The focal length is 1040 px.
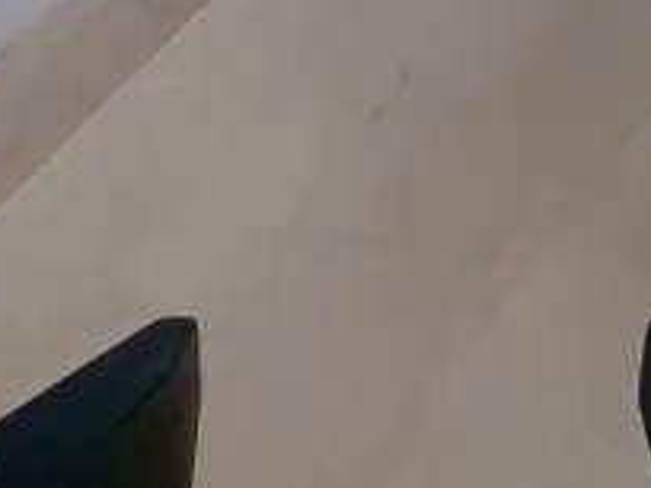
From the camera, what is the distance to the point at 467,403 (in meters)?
0.26

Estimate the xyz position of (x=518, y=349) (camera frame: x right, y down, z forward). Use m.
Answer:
(0.049, 0.027, 0.267)

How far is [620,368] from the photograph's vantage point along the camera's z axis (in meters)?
0.26

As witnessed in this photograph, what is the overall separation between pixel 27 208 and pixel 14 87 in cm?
4.9

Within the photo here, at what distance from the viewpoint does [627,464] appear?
0.25m

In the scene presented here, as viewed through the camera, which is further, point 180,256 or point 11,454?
point 180,256

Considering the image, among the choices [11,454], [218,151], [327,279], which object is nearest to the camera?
[11,454]

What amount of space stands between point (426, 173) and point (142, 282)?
87 millimetres

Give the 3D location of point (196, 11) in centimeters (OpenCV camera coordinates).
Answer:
(-4.3, -7.8, 34.0)

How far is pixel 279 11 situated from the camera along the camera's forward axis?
0.33 meters

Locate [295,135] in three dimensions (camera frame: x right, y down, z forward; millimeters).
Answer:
(-9, -33, 310)

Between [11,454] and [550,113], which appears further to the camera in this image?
[550,113]

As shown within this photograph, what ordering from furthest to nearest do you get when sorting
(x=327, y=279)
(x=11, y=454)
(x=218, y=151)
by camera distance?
(x=218, y=151), (x=327, y=279), (x=11, y=454)

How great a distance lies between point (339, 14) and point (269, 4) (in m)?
0.02

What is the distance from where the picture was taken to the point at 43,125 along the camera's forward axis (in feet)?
1.09

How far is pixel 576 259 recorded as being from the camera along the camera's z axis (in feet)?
0.90

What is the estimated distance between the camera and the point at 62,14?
1.153 feet

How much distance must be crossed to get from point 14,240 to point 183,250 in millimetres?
55

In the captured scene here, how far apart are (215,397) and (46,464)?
20.7 cm

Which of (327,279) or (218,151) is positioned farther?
(218,151)

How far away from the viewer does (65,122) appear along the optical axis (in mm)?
330

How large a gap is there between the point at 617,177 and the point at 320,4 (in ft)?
0.36

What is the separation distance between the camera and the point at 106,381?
3.51 inches
